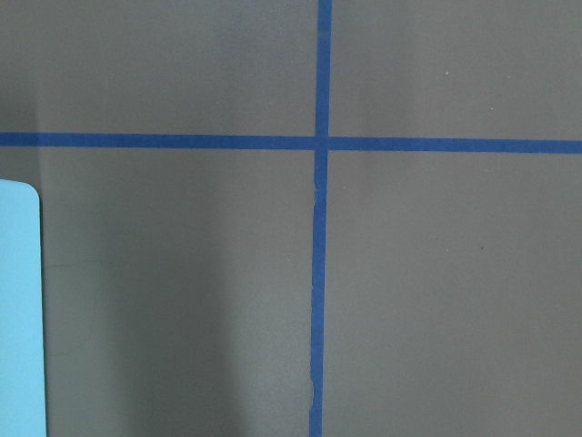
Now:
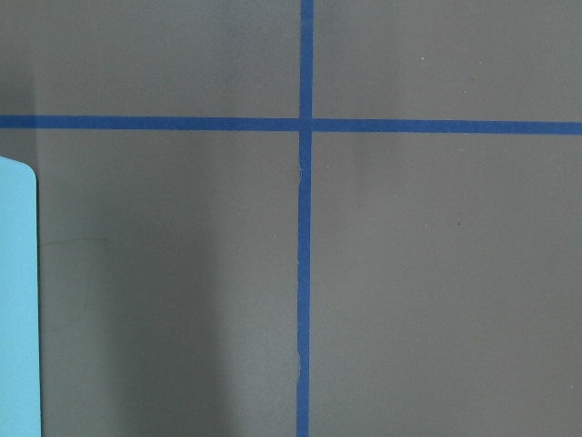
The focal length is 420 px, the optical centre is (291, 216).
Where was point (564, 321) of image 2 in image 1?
out of view
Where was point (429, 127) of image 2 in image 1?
[453, 145]
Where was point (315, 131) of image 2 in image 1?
[331, 150]
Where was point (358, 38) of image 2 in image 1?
[379, 51]
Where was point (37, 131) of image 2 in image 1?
[40, 149]
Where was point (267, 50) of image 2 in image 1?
[282, 64]
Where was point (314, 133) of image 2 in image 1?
[330, 152]
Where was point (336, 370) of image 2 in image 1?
[351, 398]
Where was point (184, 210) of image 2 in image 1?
[193, 232]
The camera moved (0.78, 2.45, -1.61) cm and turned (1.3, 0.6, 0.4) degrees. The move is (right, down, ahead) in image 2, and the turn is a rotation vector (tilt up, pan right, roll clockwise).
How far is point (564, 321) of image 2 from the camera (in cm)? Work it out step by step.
Match in image 1: out of view, so can't triangulate
Estimated depth ≈ 34.7 cm
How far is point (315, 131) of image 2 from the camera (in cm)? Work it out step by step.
Match in image 1: (331, 150)
Lens distortion: small
Without the rotation = (331, 150) rotated by (-1.3, -0.6, -0.4) degrees = (326, 160)
Parallax in y = 160 - 131 = 29 px
Pixels from centre = 160 - 216 = -56 px
Depth = (focal length * move down - pixels from centre * move ahead) / parallax = (420 * 2.45 - (-56) * (-1.61)) / 29 = (1029 - 90.16) / 29 = 938.84 / 29 = 32.4 cm
